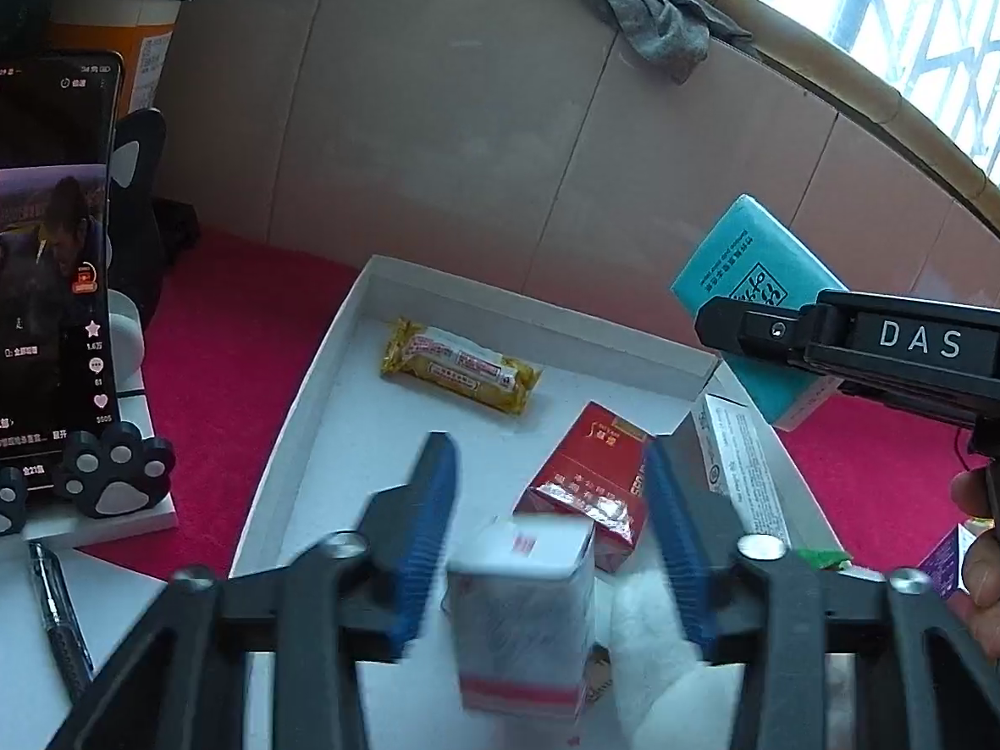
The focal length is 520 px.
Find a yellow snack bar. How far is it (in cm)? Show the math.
Position in the image: (500, 380)
Edges: (388, 344), (531, 390)
Size in pixels = sqrt((531 - 388)^2 + (390 - 344)^2) = 150 px
Real size: about 8.3 cm
Depth = focal length * real size / size in pixels = 520 * 8.3 / 150 = 28.8 cm
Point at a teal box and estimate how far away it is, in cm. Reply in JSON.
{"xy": [748, 258], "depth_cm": 18.0}
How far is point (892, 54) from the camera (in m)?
0.56
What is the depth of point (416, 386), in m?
0.28
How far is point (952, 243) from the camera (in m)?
0.44
